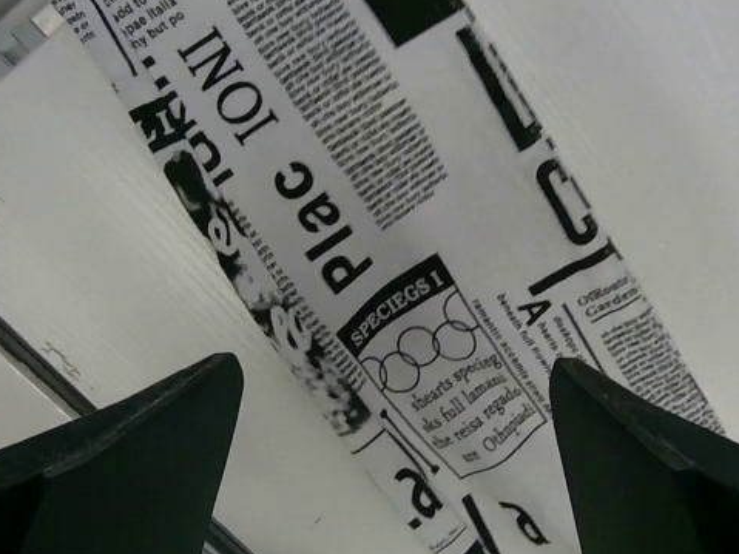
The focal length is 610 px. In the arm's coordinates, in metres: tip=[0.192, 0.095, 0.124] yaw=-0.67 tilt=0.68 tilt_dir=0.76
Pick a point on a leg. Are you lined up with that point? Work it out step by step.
Leg: at (395, 150)
Going straight down, the gripper lands at: (377, 280)
Offset right in the image ≈ 0.009 m
Offset up in the image ≈ 0.055 m
Image right, in the arm's axes = (cos(yaw), sin(yaw)) = (cos(-0.67), sin(-0.67)) = (0.784, -0.621)
Image up, in the arm's axes = (-sin(yaw), cos(yaw)) = (0.621, 0.784)
Move = offset right × image right + offset up × image up = 0.009 × (0.784, -0.621) + 0.055 × (0.621, 0.784) = (0.041, 0.038) m
New position = tip + move = (0.192, 0.095) + (0.041, 0.038) = (0.233, 0.133) m
Length of the move = √(0.041² + 0.038²) = 0.056 m
Lined up (within 0.02 m)? 0.056 ≥ 0.02, so no
